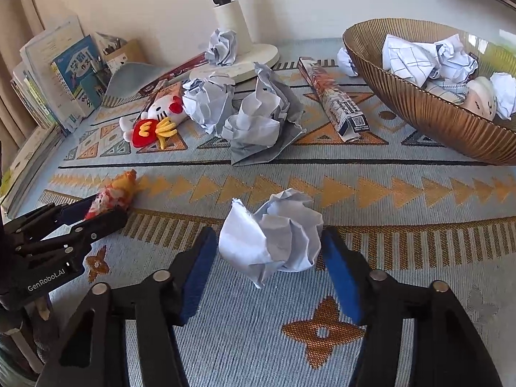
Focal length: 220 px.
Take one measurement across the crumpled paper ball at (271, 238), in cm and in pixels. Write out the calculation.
Physical size ≈ 5.2 cm
Opposite edges: (218, 248), (322, 229)
Apparent size = √((322 - 218)² + (248 - 229)²) = 106 px
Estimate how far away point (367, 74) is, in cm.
14.9
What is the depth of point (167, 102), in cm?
24.8
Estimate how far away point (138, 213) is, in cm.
18.5
